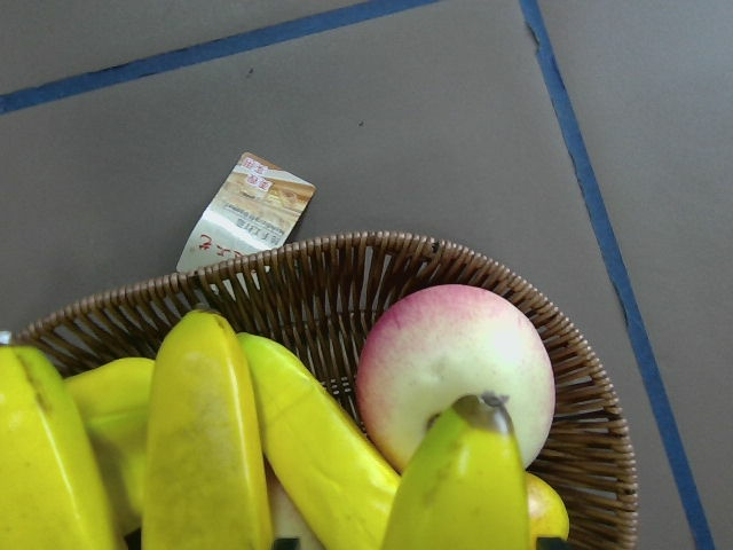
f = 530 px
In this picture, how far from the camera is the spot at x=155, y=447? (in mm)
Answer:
178 millimeters
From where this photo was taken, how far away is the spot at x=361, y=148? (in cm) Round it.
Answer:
28 centimeters
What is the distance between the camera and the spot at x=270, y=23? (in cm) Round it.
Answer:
28 centimeters
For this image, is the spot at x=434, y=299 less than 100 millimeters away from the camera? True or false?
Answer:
false
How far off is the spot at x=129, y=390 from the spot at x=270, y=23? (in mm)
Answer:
200 millimeters
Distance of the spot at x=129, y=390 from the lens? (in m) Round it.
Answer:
0.21 meters
